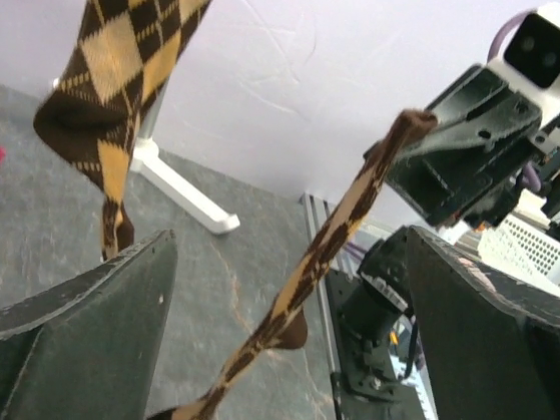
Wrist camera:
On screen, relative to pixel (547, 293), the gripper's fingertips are higher.
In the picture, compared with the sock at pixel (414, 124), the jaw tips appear lower.
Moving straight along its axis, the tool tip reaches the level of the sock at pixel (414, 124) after 0.06 metres.
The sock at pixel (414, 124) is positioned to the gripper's right.
